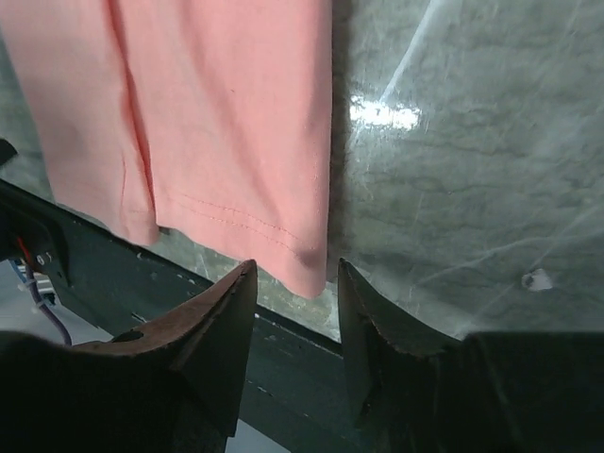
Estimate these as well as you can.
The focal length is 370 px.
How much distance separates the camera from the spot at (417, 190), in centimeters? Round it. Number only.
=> 14
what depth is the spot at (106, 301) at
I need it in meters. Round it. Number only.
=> 0.32
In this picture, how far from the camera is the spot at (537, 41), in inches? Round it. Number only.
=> 4
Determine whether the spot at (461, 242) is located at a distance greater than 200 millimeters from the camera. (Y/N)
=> N.
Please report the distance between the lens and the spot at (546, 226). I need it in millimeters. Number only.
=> 117
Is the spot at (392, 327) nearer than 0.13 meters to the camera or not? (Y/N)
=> Y.
